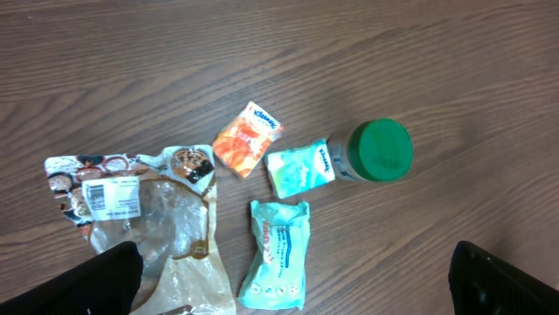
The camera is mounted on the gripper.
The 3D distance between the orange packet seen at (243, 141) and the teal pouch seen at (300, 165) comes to 3 inches.
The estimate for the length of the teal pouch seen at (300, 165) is 3 inches.
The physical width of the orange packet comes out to 2 inches.
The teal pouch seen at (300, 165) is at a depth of 13 inches.
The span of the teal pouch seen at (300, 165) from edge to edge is 2 inches.
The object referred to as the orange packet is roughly 3 inches long.
